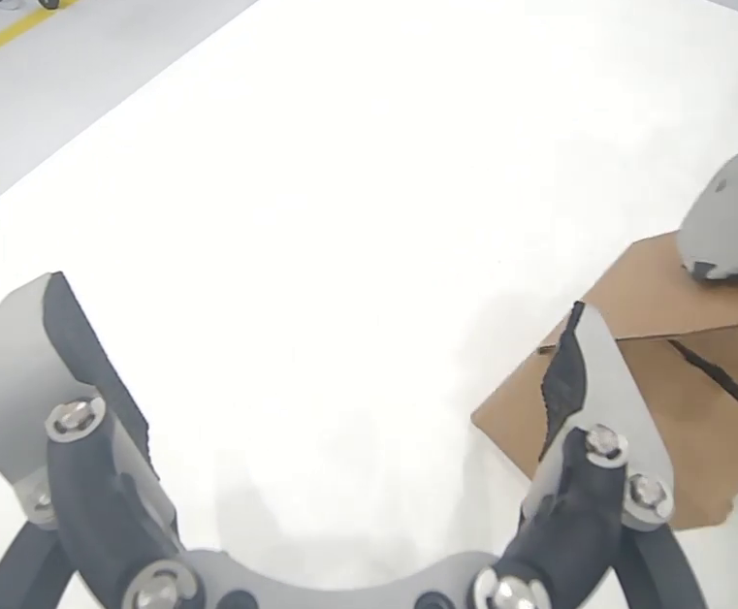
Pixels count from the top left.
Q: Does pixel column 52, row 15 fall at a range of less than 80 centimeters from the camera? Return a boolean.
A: false
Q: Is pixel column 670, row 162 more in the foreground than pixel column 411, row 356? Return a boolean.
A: false
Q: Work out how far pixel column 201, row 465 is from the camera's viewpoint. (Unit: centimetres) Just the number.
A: 21
